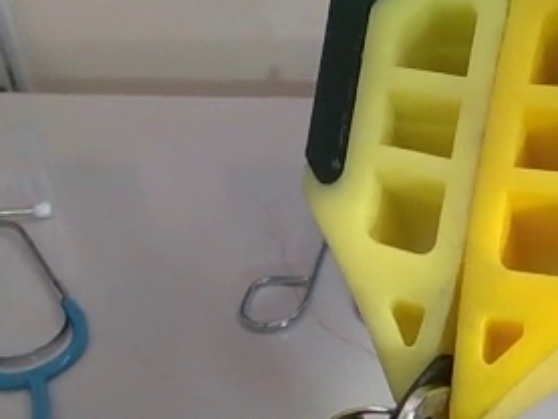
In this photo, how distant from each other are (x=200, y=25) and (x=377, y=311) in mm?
699

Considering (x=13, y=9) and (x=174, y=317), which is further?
(x=13, y=9)

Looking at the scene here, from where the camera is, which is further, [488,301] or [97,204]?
[97,204]

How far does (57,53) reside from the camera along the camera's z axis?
2.777 feet

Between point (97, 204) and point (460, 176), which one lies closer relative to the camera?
point (460, 176)

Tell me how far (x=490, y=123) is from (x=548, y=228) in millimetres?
16

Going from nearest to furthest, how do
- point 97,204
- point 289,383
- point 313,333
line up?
point 289,383, point 313,333, point 97,204

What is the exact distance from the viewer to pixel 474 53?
104 millimetres

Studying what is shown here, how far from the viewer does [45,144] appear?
0.677 m

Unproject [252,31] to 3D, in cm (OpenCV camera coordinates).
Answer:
(-2.4, -16.8, 76.0)

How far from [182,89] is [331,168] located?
2.364ft

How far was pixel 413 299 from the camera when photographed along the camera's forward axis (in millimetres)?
106

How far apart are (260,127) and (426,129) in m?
0.543

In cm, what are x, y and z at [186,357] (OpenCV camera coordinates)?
(-4.9, 7.9, 42.5)

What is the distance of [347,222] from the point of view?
11.1 centimetres

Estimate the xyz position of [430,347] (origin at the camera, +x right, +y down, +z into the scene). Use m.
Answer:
(0.020, 0.019, 0.105)

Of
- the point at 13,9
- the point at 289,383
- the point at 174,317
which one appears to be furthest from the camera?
the point at 13,9

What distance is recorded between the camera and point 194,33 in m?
0.781

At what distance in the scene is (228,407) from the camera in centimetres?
38.9

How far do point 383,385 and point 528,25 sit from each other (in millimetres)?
307

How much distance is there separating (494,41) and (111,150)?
1.883 feet

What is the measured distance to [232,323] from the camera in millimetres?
443

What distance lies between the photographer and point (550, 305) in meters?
0.098
